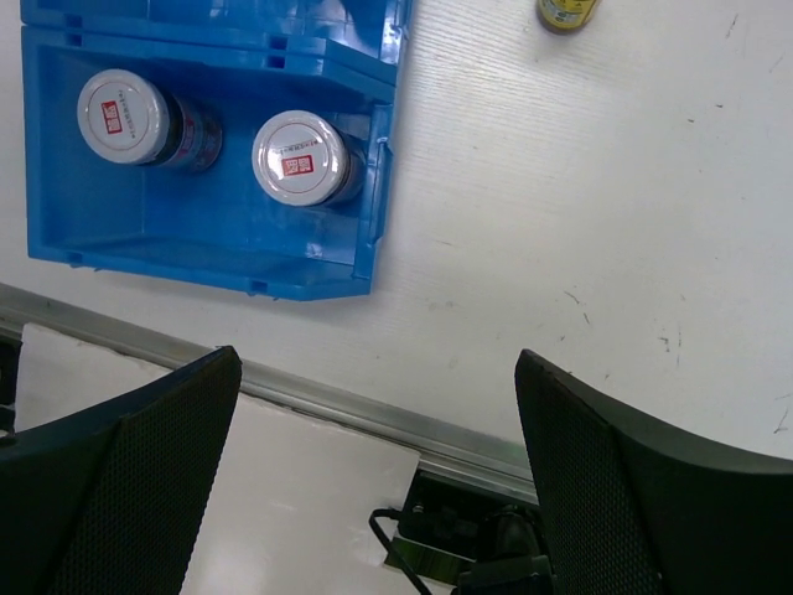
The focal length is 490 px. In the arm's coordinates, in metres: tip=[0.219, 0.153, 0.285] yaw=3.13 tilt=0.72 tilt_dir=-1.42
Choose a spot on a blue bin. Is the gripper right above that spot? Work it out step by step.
Blue bin: at (254, 58)
Going straight down, the gripper lands at: (434, 269)
Gap right in the picture ≈ -0.106 m
Gap up in the picture ≈ 0.139 m
Picture right, in the arm's axes = (cos(yaw), sin(yaw)) = (cos(3.13), sin(3.13)) = (-1.000, 0.012)
Picture up, in the arm's axes = (-sin(yaw), cos(yaw)) = (-0.012, -1.000)
Move = gap right · picture right + gap up · picture up = -0.106 · (-1.000, 0.012) + 0.139 · (-0.012, -1.000) = (0.104, -0.140) m
Target = tip + move = (0.219, 0.153) + (0.104, -0.140) = (0.323, 0.013) m
Distance to move = √(0.104² + (-0.140)²) = 0.174 m
Lined up (within 0.02 m)? 0.174 ≥ 0.02, so no
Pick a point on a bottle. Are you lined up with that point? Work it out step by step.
Bottle: at (133, 123)
Going straight down, the gripper lands at: (434, 269)
Gap right in the picture ≈ -0.199 m
Gap up in the picture ≈ 0.106 m
Picture right, in the arm's axes = (cos(yaw), sin(yaw)) = (cos(3.13), sin(3.13)) = (-1.000, 0.012)
Picture up, in the arm's axes = (-sin(yaw), cos(yaw)) = (-0.012, -1.000)
Move = gap right · picture right + gap up · picture up = -0.199 · (-1.000, 0.012) + 0.106 · (-0.012, -1.000) = (0.198, -0.108) m
Target = tip + move = (0.219, 0.153) + (0.198, -0.108) = (0.417, 0.045) m
Distance to move = √(0.198² + (-0.108)²) = 0.226 m
Lined up (within 0.02 m)? 0.226 ≥ 0.02, so no
